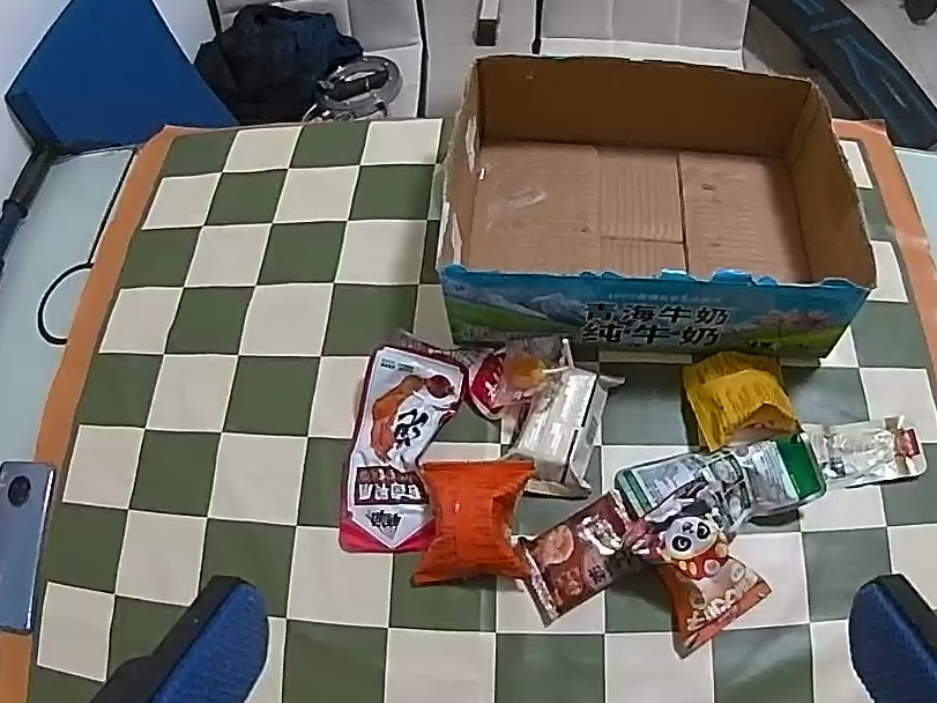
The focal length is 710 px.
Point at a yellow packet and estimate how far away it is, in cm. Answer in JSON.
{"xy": [740, 400], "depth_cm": 54.6}
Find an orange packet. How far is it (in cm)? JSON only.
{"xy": [474, 519], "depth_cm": 48.7}
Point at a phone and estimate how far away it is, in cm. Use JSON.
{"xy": [15, 545], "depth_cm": 48.2}
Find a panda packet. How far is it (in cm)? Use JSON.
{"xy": [685, 542], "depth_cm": 48.9}
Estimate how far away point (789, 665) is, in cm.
48.1
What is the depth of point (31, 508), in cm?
49.9
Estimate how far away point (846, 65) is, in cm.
170.1
